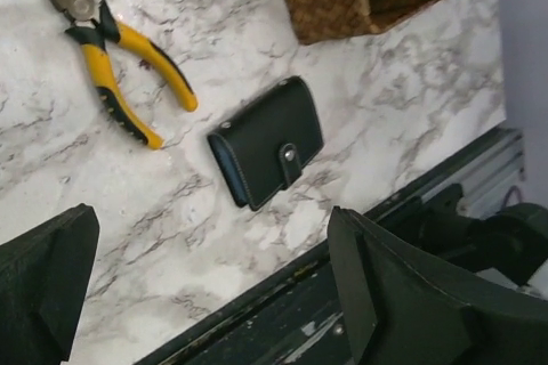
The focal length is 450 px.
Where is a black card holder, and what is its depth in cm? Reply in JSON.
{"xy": [263, 147], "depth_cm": 36.5}
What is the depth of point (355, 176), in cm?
47.7
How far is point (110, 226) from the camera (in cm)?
31.2
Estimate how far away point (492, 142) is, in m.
0.676
